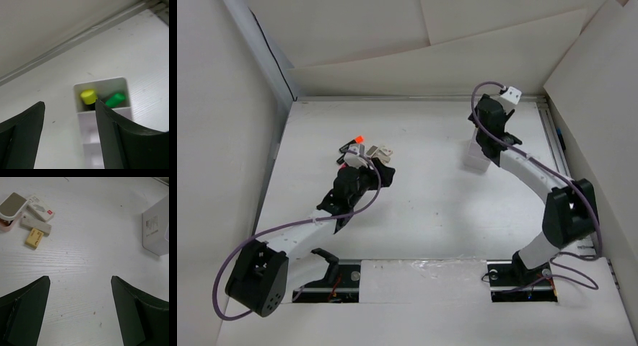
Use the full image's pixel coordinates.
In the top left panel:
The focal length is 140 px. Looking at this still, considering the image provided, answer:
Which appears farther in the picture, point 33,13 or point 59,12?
point 59,12

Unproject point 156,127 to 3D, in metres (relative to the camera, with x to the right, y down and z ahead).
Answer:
(0.159, 0.095, 0.319)

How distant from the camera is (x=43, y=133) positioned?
0.364m

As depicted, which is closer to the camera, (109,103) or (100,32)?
(109,103)

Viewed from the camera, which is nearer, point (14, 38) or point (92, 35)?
point (14, 38)

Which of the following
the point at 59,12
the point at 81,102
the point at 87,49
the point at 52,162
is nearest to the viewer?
the point at 81,102

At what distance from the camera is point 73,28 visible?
0.458 m

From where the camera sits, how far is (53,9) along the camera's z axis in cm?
36.9

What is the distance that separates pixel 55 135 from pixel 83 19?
35.6 cm

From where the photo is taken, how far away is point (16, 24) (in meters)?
0.356

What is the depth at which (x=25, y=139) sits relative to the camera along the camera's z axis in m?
0.089

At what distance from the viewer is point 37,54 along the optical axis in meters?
0.481

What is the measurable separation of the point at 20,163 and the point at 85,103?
213 millimetres

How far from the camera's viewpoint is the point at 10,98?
43.3 cm

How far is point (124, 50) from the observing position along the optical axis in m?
0.415

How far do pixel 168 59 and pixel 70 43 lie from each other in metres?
0.295

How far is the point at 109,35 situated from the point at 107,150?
0.410 meters

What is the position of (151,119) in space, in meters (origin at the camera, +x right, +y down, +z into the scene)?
(0.152, 0.081, 0.327)

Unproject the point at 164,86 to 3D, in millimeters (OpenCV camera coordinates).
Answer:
(193, 6, 351)

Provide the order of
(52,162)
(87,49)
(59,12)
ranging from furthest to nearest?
(87,49), (59,12), (52,162)

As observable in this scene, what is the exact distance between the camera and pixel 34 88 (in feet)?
1.407

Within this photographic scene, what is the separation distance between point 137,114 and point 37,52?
36.5cm

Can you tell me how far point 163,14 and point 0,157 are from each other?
541 mm
